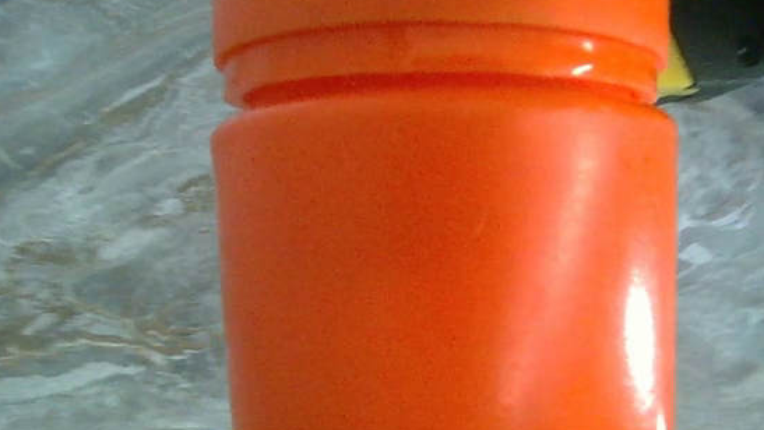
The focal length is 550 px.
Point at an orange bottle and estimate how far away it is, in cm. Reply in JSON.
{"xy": [446, 159], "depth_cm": 4.7}
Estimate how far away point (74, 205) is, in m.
0.324
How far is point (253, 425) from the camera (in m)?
0.056
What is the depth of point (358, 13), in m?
0.047
